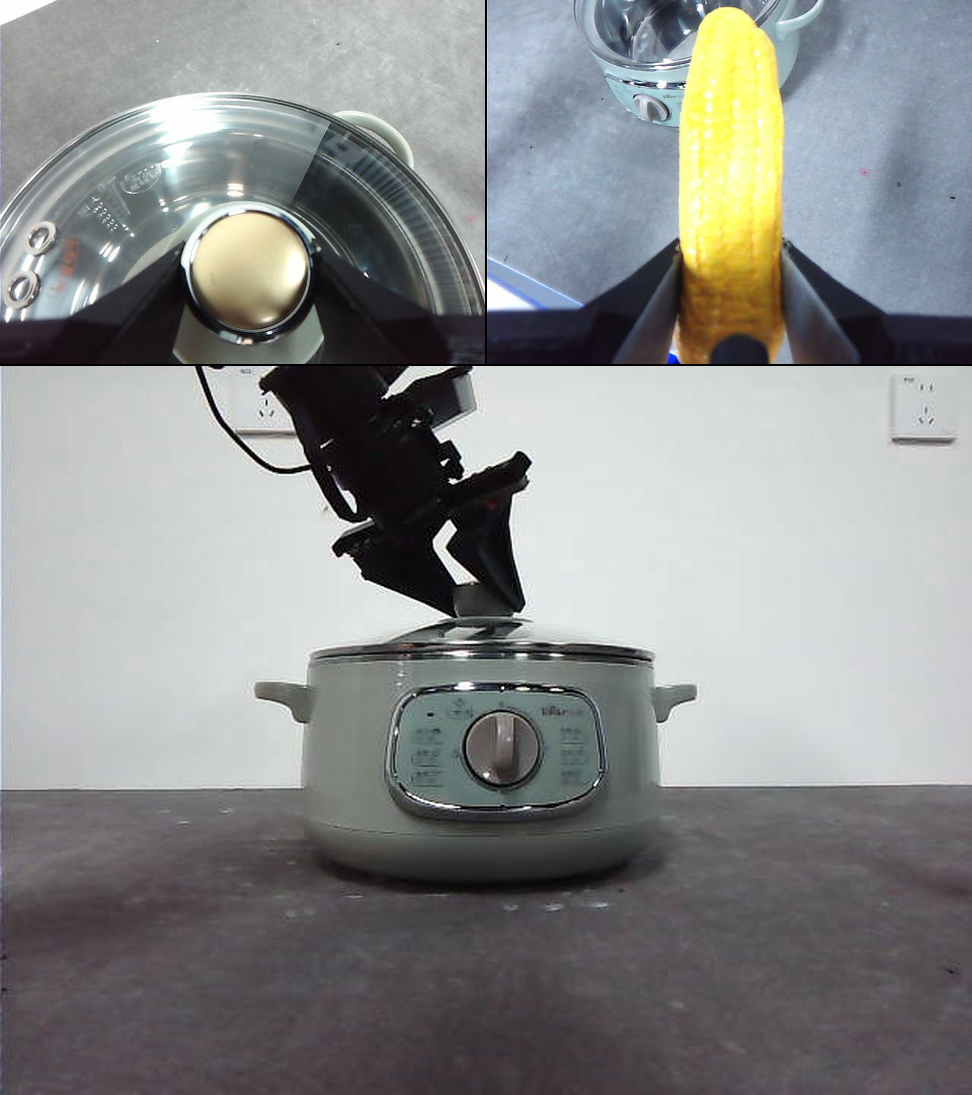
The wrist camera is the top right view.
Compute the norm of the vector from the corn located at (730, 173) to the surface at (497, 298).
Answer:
approx. 44.5 cm
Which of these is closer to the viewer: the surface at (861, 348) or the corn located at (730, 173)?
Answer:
the surface at (861, 348)
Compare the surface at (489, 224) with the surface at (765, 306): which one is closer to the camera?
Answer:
the surface at (765, 306)
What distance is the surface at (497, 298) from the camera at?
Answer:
approx. 41.4 cm
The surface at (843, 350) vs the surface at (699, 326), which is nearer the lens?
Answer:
the surface at (843, 350)
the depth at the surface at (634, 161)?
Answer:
approx. 44.7 cm
